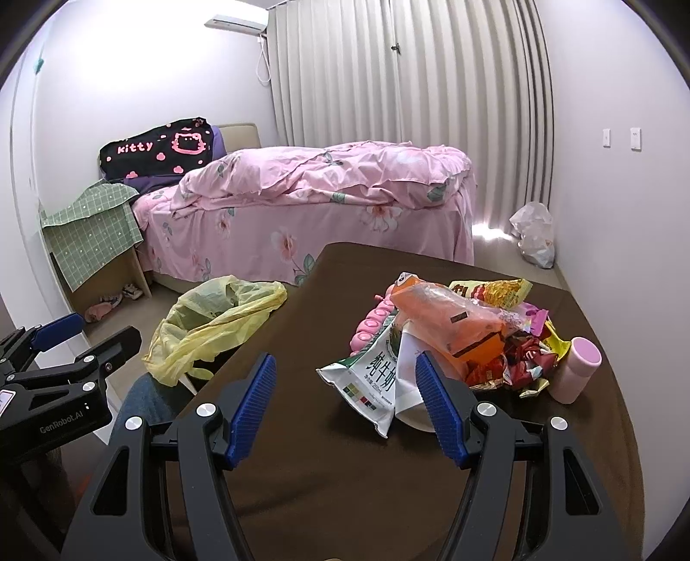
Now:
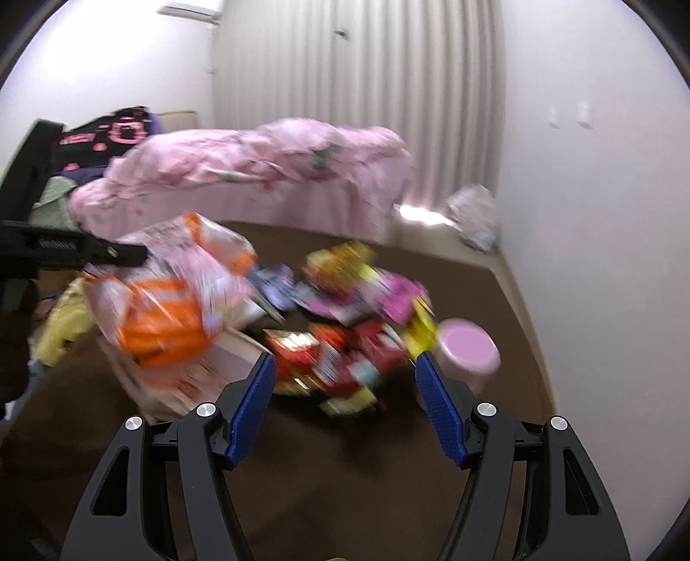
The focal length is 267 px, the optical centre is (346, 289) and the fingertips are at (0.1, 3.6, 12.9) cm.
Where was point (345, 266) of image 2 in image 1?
[513, 294]
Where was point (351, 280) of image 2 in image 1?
[515, 305]
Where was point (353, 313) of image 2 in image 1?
[513, 329]
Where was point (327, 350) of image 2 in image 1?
[503, 356]
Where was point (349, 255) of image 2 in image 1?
[515, 285]
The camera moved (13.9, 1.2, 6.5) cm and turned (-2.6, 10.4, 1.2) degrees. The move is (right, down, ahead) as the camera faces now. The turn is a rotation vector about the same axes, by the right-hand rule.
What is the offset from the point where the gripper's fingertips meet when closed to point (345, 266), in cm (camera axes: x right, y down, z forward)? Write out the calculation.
In image 1: (513, 294)
Lens distortion: too large to triangulate
Depth by eye ≈ 23.6 cm
Right of the camera = (x - centre x) * depth / focal length = (345 - 346) * 23.6 / 267 = -0.1 cm
Down from the camera = (y - centre y) * depth / focal length = (266 - 289) * 23.6 / 267 = -2.0 cm
From the fingertips = (right, down, depth) - fingertips = (-0.1, -2.0, 23.6) - (0.1, 3.6, 12.9) = (-0.2, -5.6, 10.7) cm
Between the fingers? no
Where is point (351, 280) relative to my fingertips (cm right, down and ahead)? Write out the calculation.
In image 1: (515, 305)
Lens distortion: too large to triangulate
Depth by eye ≈ 24.2 cm
Right of the camera = (x - centre x) * depth / focal length = (351 - 346) * 24.2 / 267 = 0.5 cm
Down from the camera = (y - centre y) * depth / focal length = (280 - 289) * 24.2 / 267 = -0.8 cm
From the fingertips = (right, down, depth) - fingertips = (0.5, -0.8, 24.2) - (0.1, 3.6, 12.9) = (0.4, -4.4, 11.3) cm
Between the fingers? no
